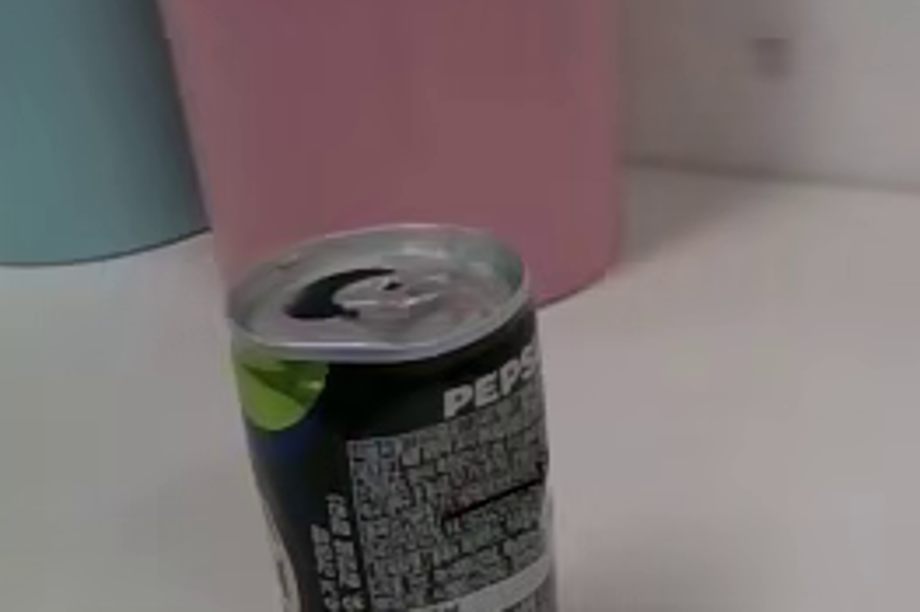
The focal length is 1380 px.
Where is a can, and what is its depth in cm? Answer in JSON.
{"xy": [397, 428], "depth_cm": 22.0}
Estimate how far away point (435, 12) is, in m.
0.399
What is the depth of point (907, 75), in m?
0.483
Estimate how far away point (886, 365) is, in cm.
39.6
